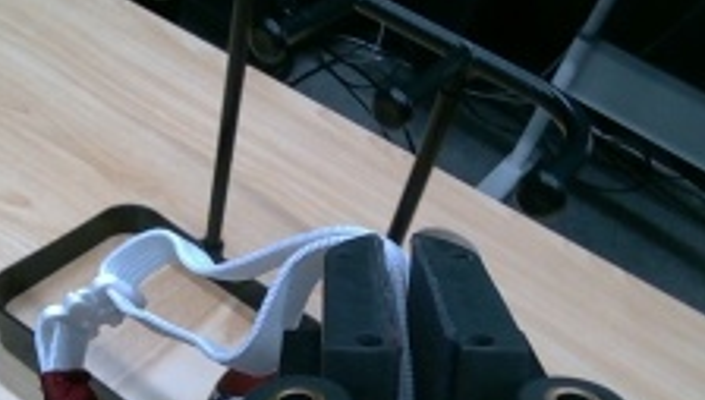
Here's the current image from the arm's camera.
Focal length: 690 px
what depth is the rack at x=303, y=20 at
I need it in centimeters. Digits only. 21.6
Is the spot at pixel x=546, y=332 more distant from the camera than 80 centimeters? No
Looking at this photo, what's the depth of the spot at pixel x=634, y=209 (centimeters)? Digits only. 183.4
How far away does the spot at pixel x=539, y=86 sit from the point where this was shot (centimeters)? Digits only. 22.0
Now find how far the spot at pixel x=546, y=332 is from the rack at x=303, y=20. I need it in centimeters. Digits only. 27.7
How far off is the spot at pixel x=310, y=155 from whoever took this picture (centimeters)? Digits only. 49.4
